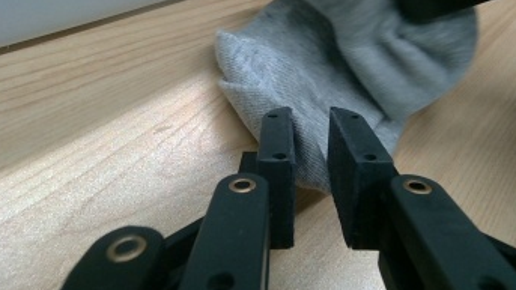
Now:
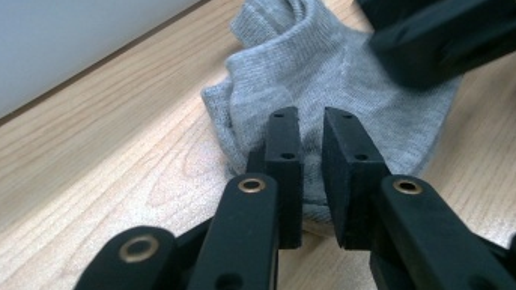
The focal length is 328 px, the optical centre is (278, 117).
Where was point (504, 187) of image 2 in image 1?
[473, 208]
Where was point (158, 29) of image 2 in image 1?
[176, 0]
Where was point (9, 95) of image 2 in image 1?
[12, 26]
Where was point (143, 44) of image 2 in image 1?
[159, 11]
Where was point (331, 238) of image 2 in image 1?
[337, 231]
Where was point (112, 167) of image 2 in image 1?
[122, 129]
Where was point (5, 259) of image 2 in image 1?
out of view
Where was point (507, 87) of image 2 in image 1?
[476, 128]
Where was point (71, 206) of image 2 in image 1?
[73, 162]
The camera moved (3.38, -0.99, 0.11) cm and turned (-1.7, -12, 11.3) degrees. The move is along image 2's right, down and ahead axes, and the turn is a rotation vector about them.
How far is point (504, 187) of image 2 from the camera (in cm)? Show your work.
In image 1: (473, 208)
Lens distortion: small
Corrected for the turn = (473, 208) rotated by (1.7, 12, -11.3) degrees = (596, 159)
Parallax in x = 596 − 504 = 92 px
Pixels from centre = 596 − 278 = 318 px
Depth = (focal length × move right − pixels from centre × move ahead) / parallax = (328 × 3.38 − 318 × 0.11) / 92 = (1108.64 − 34.98) / 92 = 1073.66 / 92 = 11.7 cm
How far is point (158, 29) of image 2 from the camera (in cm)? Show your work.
In image 1: (176, 0)
Lens distortion: small
Corrected for the turn = (176, 0) rotated by (1.7, 12, -11.3) degrees = (226, 10)
Parallax in x = 226 − 158 = 68 px
Pixels from centre = 226 − 278 = -52 px
Depth = (focal length × move right − pixels from centre × move ahead) / parallax = (328 × 3.38 − (-52) × 0.11) / 68 = (1108.64 − (-5.72)) / 68 = 1114.36 / 68 = 16.4 cm
